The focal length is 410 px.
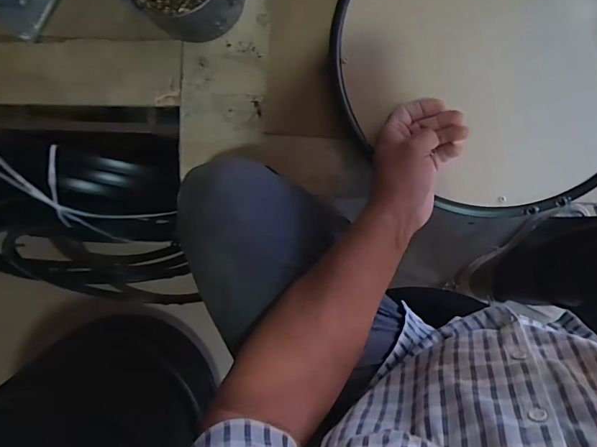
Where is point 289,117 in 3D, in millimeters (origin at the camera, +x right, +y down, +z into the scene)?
(-10, -141, 533)

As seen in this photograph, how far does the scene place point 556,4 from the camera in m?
0.47

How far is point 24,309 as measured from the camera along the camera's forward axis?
1018mm

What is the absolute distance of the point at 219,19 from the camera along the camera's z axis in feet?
1.62

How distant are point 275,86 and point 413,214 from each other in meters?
0.26

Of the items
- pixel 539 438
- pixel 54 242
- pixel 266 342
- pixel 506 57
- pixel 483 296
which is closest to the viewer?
pixel 539 438

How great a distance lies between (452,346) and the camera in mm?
394

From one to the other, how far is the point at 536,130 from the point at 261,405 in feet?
1.60

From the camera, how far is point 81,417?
0.77 meters

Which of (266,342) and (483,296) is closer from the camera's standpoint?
(266,342)

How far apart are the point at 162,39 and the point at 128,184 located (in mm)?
204

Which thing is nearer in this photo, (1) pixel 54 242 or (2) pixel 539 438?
(2) pixel 539 438

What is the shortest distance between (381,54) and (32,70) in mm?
461

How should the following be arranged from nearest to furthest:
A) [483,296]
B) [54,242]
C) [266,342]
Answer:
[266,342]
[483,296]
[54,242]

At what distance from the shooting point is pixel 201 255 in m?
0.43

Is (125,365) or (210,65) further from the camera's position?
(125,365)

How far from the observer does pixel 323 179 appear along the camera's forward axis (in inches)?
20.56

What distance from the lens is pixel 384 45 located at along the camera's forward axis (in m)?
0.49

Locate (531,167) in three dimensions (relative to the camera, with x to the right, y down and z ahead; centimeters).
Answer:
(32.9, -7.9, 53.6)

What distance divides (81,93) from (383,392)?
0.52 metres

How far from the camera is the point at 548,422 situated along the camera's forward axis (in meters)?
0.27

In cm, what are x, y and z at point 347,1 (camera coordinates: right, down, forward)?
(6.0, -26.8, 46.8)

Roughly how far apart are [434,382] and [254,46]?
0.45 meters
